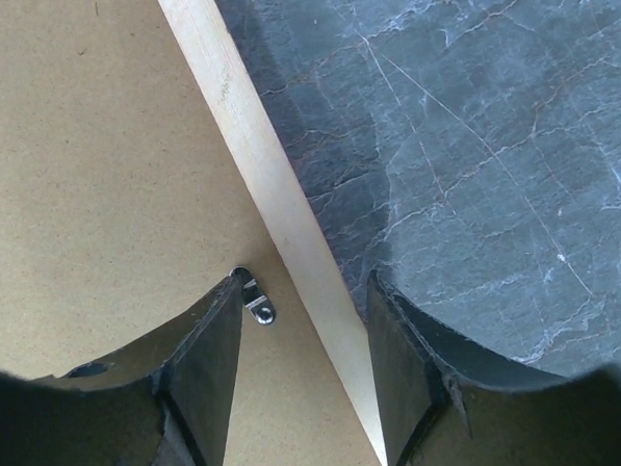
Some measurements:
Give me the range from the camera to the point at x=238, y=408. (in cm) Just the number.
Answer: 16.9
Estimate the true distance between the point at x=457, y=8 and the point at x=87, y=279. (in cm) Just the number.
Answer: 15.9
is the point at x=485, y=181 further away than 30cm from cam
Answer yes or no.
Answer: No
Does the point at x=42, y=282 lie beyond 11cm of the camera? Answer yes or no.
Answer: Yes
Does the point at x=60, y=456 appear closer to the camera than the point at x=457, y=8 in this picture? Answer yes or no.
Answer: Yes
